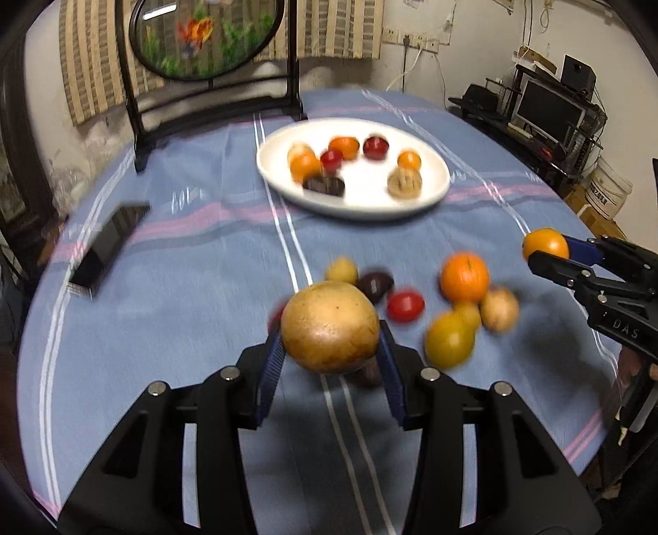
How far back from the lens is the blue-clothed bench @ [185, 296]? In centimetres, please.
20.0 centimetres
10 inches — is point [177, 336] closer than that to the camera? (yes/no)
yes
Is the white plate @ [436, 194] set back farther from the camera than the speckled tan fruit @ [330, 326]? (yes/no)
yes
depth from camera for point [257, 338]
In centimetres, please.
18.2 centimetres
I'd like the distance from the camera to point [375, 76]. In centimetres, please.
97.8 centimetres
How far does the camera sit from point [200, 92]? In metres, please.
0.366 metres
